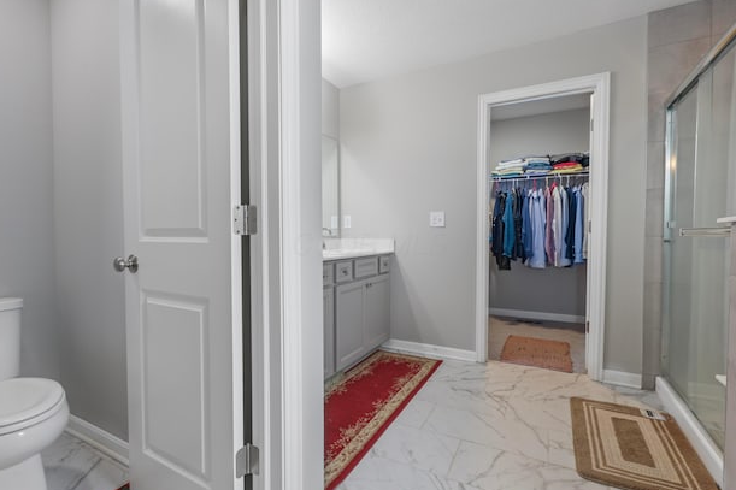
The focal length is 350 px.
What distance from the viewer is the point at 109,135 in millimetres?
1471

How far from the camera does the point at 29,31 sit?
1.61m

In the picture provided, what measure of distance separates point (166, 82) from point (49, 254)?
1.22 meters

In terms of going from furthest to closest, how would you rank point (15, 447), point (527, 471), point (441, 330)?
point (441, 330), point (527, 471), point (15, 447)

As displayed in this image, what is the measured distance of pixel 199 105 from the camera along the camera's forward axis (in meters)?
1.04

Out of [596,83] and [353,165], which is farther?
[353,165]

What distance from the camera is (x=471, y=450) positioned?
1.58 m

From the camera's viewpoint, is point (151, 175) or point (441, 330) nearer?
point (151, 175)

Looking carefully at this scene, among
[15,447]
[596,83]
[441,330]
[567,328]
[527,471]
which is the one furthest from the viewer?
[567,328]

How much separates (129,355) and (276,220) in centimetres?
84

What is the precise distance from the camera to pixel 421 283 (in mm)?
2870

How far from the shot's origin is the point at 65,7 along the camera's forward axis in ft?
5.26

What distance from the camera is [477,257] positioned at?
8.66ft

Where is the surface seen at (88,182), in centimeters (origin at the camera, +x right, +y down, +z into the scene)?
(-124, -28, 156)

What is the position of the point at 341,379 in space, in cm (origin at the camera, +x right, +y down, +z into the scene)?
(-18, 91, 237)

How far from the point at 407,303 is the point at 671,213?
1.83 meters

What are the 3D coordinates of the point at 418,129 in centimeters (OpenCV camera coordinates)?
(41, -94, 283)

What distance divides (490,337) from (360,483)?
2.35 meters

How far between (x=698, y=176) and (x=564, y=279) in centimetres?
238

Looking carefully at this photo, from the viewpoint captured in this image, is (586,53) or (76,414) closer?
(76,414)

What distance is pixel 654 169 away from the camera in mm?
2144

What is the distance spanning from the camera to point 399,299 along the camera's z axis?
296cm

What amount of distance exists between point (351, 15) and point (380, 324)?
2.15 meters
